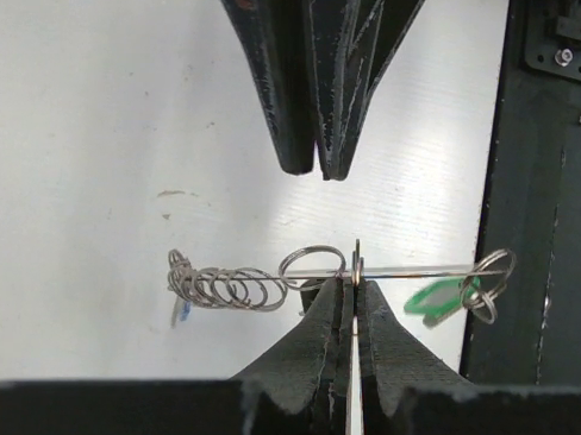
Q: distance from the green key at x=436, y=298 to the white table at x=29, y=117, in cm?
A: I get 31.2cm.
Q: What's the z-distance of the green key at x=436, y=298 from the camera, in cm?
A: Somewhere near 38.9cm.
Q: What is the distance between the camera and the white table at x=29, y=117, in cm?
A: 36.6cm.
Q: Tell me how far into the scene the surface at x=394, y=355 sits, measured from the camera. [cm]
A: The depth is 8.7cm.
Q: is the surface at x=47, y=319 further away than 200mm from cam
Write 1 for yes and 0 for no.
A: 1
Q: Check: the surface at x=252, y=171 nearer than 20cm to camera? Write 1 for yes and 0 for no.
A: 0
